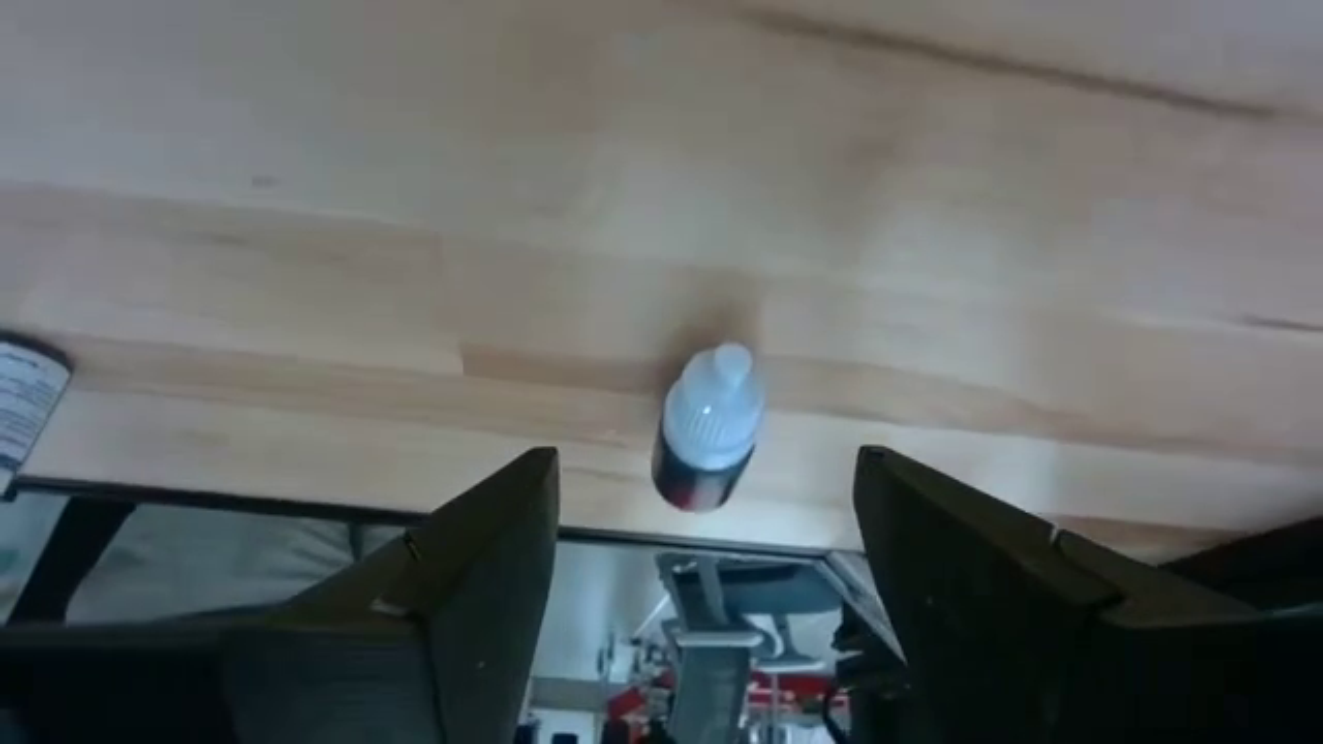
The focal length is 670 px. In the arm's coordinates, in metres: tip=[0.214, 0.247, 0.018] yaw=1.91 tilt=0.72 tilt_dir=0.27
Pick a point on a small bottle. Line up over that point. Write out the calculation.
Small bottle: at (708, 430)
Going straight down, the gripper lands at: (724, 425)
Offset right in the picture ≈ -0.003 m
Offset up in the picture ≈ -0.002 m
Picture right, in the arm's axes = (cos(yaw), sin(yaw)) = (cos(1.91), sin(1.91)) = (-0.333, 0.943)
Picture up, in the arm's axes = (-sin(yaw), cos(yaw)) = (-0.943, -0.333)
Move = offset right * picture right + offset up * picture up = -0.003 * (-0.333, 0.943) + (-0.002) * (-0.943, -0.333) = (0.003, -0.002) m
New position = tip + move = (0.214, 0.247) + (0.003, -0.002) = (0.217, 0.245) m
Distance to move = sqrt(0.003^2 + (-0.002)^2) = 0.004 m
Lined up before the move (within 0.02 m)? 0.004 < 0.02, so yes
